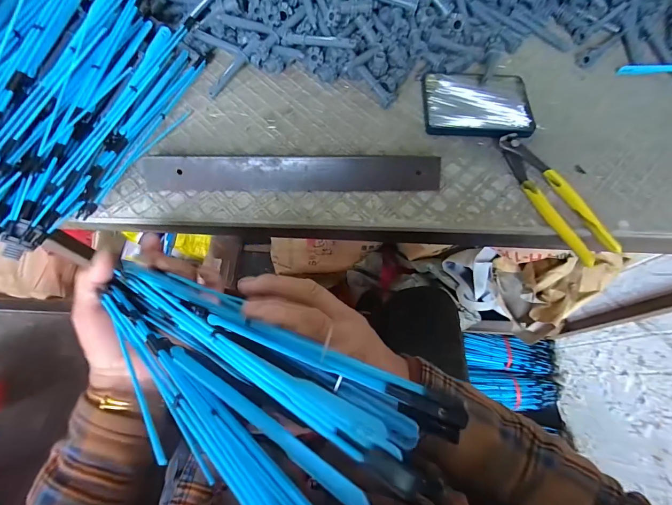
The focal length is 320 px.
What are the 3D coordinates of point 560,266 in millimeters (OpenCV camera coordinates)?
(530, 32, 767)

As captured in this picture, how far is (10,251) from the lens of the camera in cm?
30.0

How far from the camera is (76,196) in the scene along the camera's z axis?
0.330 m

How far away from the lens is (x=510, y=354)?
3.100 feet

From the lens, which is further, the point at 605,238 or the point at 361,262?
the point at 361,262

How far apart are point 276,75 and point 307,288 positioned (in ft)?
1.099

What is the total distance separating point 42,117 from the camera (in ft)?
0.997

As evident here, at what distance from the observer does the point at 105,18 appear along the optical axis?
34.0 cm

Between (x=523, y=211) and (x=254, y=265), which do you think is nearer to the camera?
(x=523, y=211)

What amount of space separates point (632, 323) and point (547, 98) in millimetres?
637

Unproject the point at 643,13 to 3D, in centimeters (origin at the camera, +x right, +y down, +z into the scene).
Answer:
(43.7, -33.8, 46.1)

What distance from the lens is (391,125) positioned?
0.398 metres

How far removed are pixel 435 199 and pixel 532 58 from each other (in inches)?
10.72

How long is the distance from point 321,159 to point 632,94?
0.423 m

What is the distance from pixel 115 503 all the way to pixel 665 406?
0.943 meters

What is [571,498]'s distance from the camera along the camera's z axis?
219mm

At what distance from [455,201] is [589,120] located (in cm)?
22.3

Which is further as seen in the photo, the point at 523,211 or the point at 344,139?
the point at 344,139

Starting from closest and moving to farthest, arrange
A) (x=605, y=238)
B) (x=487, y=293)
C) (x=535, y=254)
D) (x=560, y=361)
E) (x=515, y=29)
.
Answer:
(x=605, y=238), (x=515, y=29), (x=535, y=254), (x=487, y=293), (x=560, y=361)

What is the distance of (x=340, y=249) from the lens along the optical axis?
0.976m

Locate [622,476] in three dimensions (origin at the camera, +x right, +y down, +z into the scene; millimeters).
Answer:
(670, 525, 761)

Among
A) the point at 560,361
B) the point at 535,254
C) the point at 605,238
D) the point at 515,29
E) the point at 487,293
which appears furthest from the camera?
the point at 560,361

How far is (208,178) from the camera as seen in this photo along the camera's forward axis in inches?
13.88
